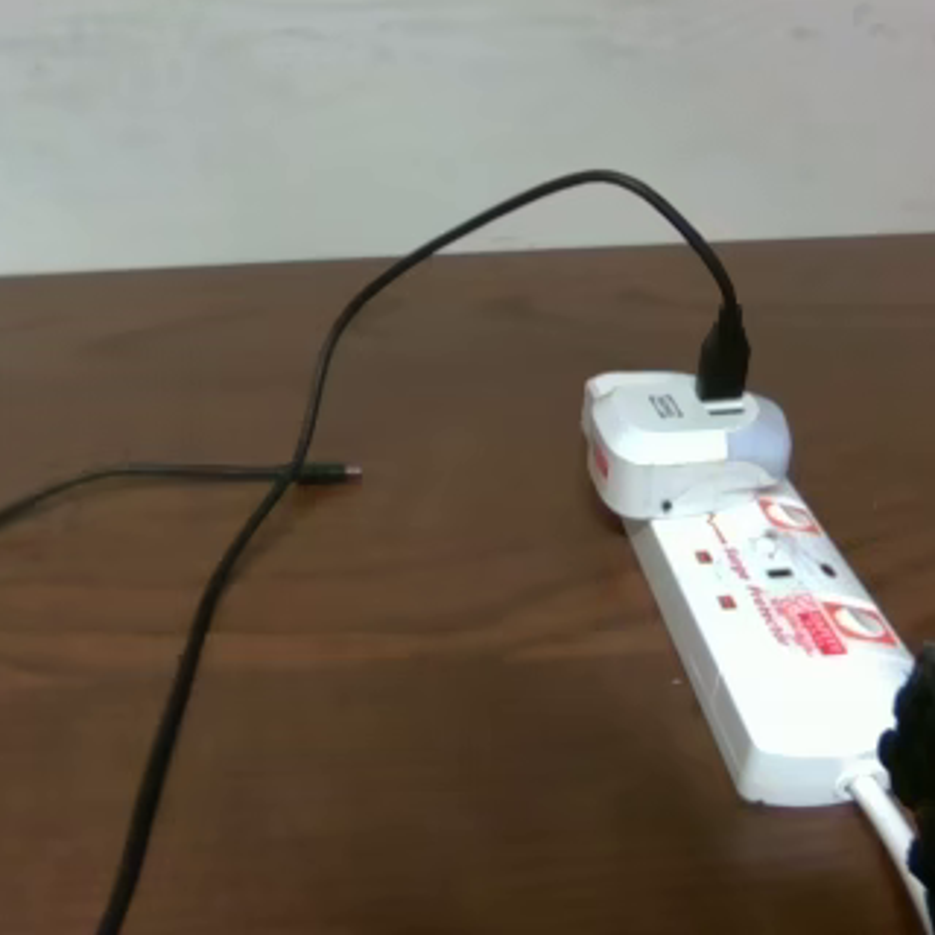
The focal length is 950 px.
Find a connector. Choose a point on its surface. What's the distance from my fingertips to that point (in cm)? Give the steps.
Where the fingertips would meet: at (398, 752), depth ≈ 9.5 cm
Connector: at (723, 349), depth ≈ 34.3 cm
Ahead = object depth - fingertip depth = 34.3 - 9.5 = 24.8 cm
Right of the fingertips ≈ 11.7 cm
Down from the fingertips ≈ -5.5 cm
Total distance = sqrt(ahead^2 + right^2 + down^2) = sqrt(24.8^2 + 11.7^2 + (-5.5)^2) = 28.0 cm
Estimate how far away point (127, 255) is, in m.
0.60
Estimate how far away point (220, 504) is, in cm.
40.1
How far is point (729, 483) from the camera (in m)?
0.34
